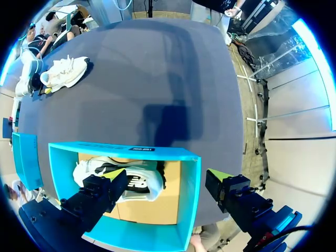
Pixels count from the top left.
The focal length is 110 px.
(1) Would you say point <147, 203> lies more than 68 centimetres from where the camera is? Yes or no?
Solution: No
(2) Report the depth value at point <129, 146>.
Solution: 29.2 centimetres
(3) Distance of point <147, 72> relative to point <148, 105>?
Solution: 11.7 centimetres
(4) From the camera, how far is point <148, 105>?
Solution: 32.6 centimetres
